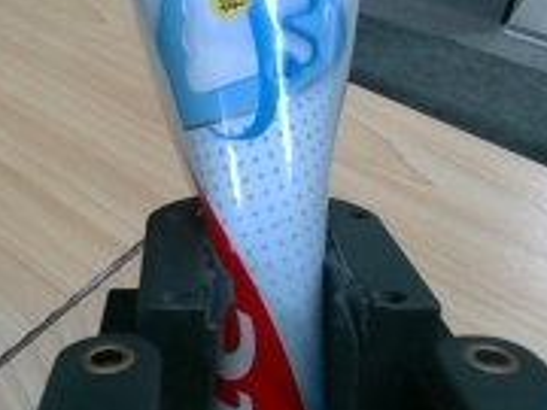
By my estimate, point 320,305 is 8.8 centimetres from the camera.
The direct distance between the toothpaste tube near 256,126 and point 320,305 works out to 2.5 centimetres.
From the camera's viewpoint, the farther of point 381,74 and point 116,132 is point 381,74.
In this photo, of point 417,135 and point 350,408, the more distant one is point 417,135.
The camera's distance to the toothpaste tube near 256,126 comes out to 8.4 centimetres.
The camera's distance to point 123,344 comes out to 7.0 centimetres.
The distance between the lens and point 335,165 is 33.5 centimetres.
